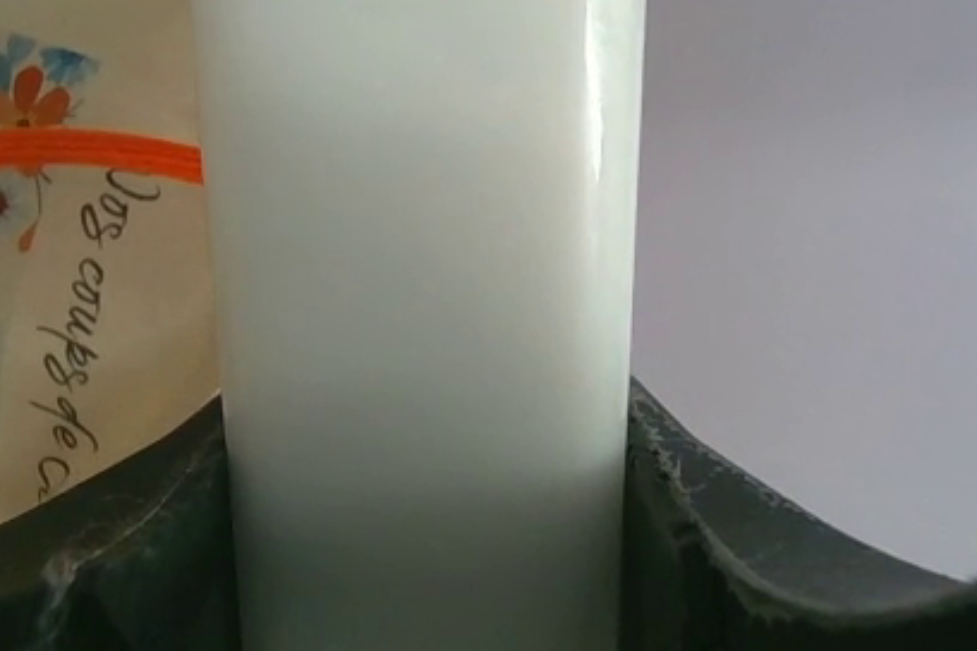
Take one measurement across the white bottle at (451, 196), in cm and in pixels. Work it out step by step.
Physical size ≈ 4.2 cm
Opposite edges: (211, 196), (633, 196)
Size in pixels = 633 − 211 = 422 px
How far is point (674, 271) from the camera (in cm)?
76.8
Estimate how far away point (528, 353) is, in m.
0.09
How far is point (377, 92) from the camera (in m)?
0.09
